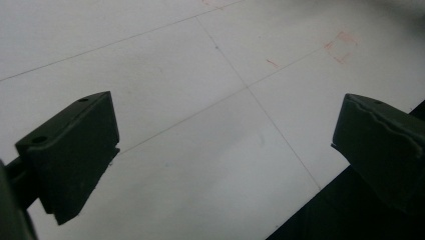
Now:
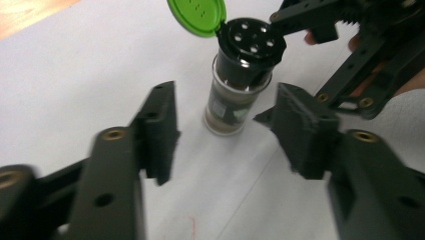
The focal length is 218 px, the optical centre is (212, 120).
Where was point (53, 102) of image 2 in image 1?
out of view
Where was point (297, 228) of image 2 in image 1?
[298, 20]
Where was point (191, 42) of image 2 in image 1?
out of view
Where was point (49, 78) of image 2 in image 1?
out of view
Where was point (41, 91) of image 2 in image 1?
out of view
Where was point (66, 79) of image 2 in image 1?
out of view
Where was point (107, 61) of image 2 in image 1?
out of view
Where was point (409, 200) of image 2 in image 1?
on the gripper
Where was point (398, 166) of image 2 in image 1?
on the gripper
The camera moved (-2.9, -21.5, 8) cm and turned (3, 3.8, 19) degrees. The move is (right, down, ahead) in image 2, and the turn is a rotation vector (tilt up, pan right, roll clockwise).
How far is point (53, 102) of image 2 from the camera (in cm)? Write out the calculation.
Match in image 1: out of view, so can't triangulate
Depth by eye: about 20.6 cm
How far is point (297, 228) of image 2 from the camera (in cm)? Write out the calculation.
Match in image 1: (298, 20)
Lens distortion: small
Without the rotation = (298, 20) rotated by (-3, -3.8, -19) degrees = (247, 16)
Disparity in y = 16 - 228 = -212 px
Pixels from centre = 16 - 120 = -104 px
Depth = (focal length * move down - pixels from centre * move ahead) / disparity = (218 * (-21.5) - (-104) * 8) / (-212) = (-4687 - (-832)) / (-212) = -3855 / (-212) = 18.2 cm
